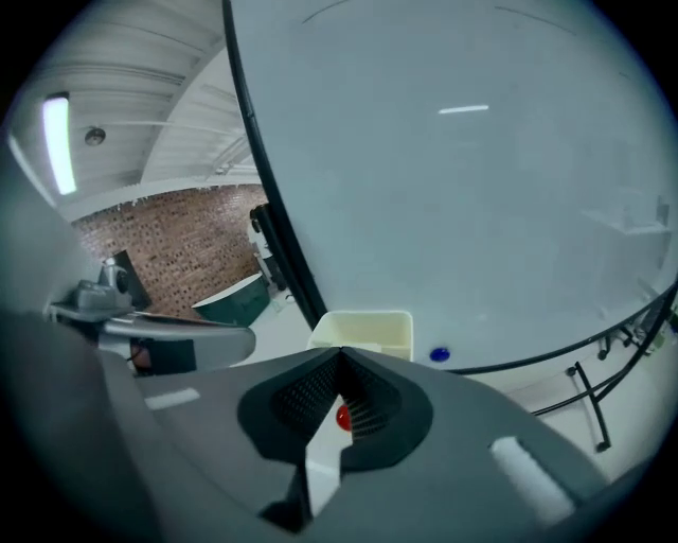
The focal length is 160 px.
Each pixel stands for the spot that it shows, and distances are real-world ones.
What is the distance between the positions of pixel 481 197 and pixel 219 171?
146.13 inches

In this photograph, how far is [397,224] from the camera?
14.5 cm

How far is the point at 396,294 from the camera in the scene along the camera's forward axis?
0.588 ft

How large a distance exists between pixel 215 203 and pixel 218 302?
1.98 metres

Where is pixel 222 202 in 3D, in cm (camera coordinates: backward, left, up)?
(-258.3, 230.2, 131.2)

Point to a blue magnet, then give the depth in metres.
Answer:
(440,355), 0.197 metres

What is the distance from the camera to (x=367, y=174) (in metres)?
0.13

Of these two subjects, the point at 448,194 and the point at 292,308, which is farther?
the point at 292,308

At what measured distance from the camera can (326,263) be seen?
7.45 inches

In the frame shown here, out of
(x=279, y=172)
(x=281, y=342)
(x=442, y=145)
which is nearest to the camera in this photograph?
(x=442, y=145)

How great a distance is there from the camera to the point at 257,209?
0.17 meters

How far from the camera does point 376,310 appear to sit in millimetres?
197

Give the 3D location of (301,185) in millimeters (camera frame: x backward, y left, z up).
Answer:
(-155, 41, 89)

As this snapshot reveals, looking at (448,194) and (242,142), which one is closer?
(448,194)

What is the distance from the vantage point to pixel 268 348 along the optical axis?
5.099 feet

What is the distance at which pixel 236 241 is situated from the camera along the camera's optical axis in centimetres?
286.7

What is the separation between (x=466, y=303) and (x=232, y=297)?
240.4cm

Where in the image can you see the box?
[366, 330]

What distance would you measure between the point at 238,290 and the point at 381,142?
2.42 meters
